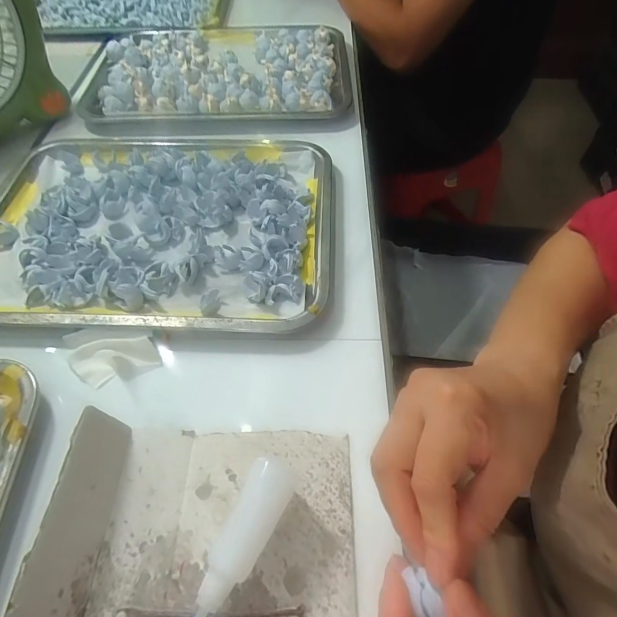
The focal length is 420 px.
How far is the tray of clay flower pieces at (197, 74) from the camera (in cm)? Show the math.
Opposite edges: (90, 81), (350, 74)
Real size ≈ 35.5 cm
Size in the image = √((350 − 90)² + (81 − 74)²) = 260 px
Distance from the camera = focal length × real size / size in the image = 420 × 35.5 / 260 = 57.3 cm
